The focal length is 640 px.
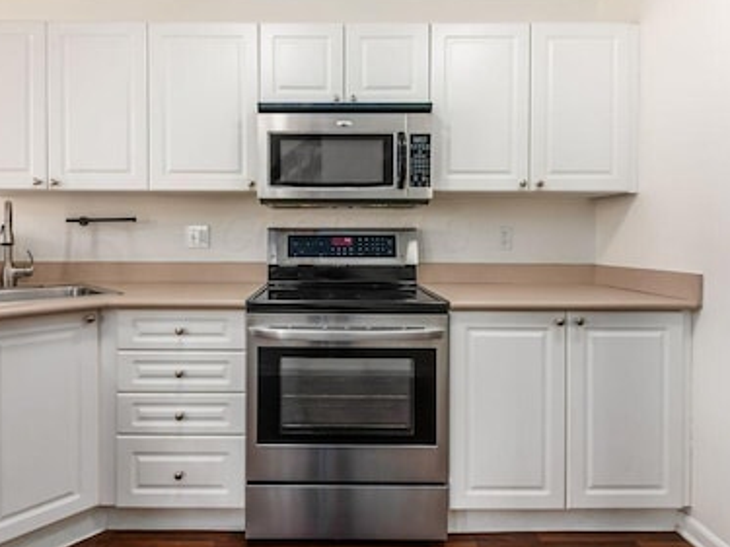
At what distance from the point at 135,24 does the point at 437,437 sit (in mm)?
2138

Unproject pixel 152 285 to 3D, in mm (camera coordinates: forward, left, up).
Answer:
(3021, 1013, -52)

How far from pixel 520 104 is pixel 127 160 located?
1.74m

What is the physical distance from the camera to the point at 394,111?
2.71 meters

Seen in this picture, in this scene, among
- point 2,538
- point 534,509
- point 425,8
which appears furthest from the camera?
point 425,8

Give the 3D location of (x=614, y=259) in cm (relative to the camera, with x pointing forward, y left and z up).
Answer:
(302, -116, 7)

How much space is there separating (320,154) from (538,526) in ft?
5.63

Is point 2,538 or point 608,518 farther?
point 608,518

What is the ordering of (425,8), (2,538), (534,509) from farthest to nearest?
(425,8) → (534,509) → (2,538)

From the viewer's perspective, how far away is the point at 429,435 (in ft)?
7.91

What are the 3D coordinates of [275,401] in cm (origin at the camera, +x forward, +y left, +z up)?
(239, 33, -47)

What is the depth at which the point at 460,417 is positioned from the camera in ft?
8.02

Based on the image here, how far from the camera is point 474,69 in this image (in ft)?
9.07

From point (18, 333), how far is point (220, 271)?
111 cm

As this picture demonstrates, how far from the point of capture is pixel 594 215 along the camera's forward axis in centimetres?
321

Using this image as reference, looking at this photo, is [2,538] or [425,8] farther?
[425,8]

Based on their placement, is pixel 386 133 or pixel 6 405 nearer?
pixel 6 405

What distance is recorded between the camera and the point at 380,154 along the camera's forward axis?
272 centimetres

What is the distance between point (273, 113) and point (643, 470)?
2.02 meters

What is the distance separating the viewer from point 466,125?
2796 mm

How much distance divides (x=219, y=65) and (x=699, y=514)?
2586 millimetres

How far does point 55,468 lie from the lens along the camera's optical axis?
2.27m

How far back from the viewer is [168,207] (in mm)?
3113
